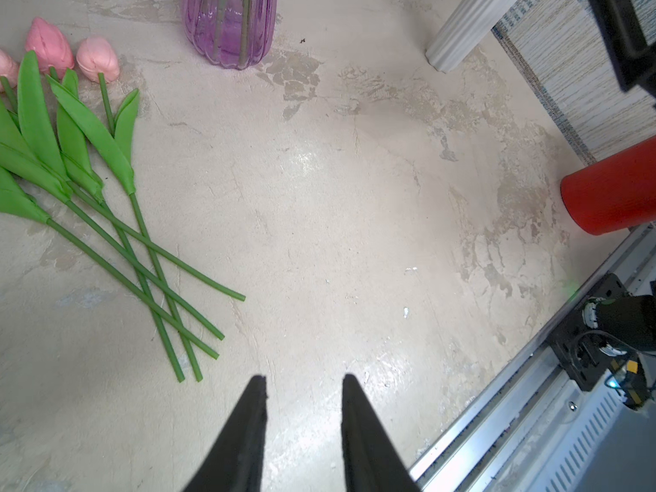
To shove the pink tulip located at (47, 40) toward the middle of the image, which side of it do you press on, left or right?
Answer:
left
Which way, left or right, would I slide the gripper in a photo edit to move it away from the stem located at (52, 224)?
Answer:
right
